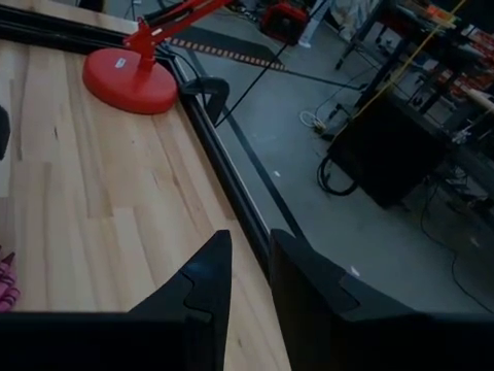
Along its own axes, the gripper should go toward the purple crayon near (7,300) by 17 cm left and 12 cm down.
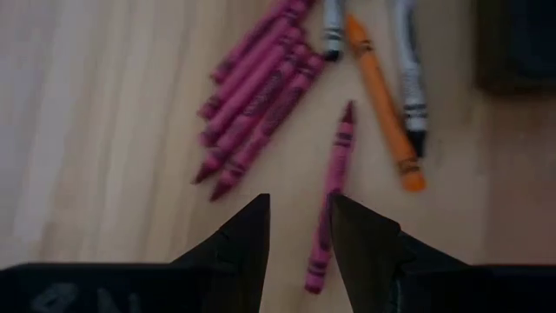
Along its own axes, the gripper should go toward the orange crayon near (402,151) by 5 cm right and 1 cm up.
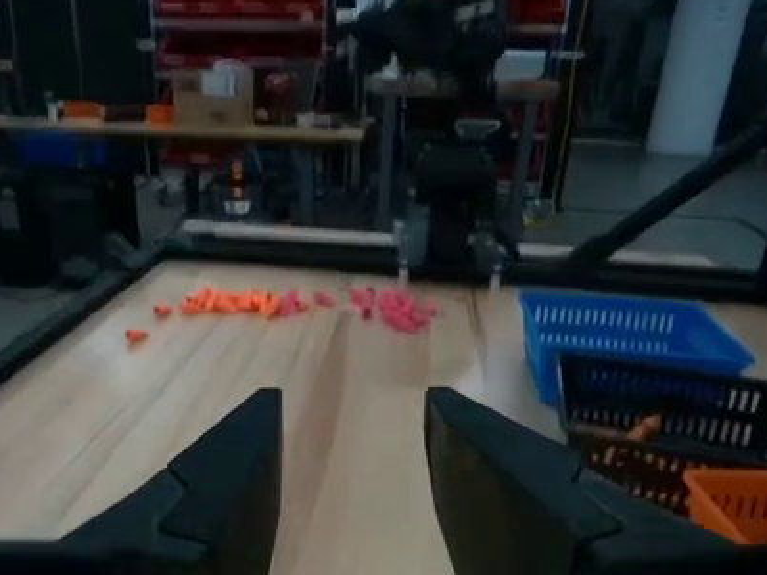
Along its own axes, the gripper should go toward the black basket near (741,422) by 29 cm right and 16 cm down.
